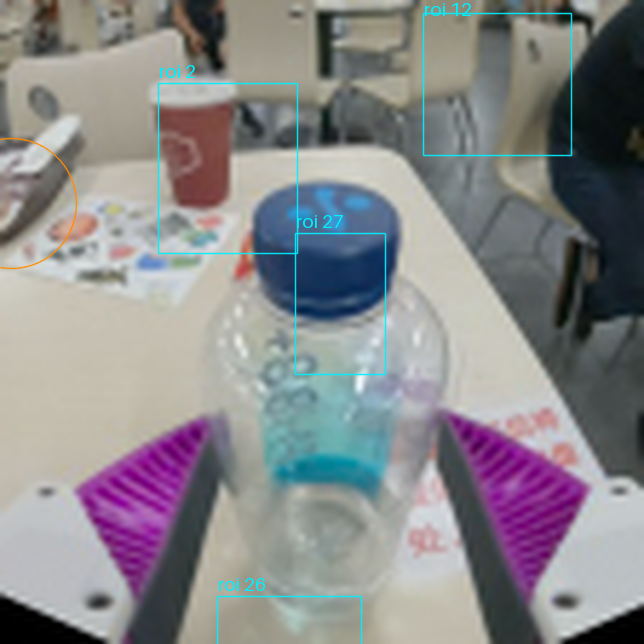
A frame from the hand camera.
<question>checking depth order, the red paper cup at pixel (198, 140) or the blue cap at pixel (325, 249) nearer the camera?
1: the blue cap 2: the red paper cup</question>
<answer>1</answer>
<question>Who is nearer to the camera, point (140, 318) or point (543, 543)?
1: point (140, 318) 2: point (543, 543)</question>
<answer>2</answer>
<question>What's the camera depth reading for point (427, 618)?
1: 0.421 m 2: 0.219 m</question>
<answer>2</answer>
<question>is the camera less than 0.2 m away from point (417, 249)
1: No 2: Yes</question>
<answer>1</answer>
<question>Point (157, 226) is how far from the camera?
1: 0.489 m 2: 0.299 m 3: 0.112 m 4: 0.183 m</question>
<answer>1</answer>
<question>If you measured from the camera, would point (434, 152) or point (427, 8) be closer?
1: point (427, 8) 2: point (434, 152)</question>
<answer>1</answer>
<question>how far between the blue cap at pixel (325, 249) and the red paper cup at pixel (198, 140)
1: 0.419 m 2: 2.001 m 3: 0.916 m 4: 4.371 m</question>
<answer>1</answer>
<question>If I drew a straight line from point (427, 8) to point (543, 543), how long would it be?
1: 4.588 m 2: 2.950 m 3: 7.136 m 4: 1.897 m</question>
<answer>4</answer>
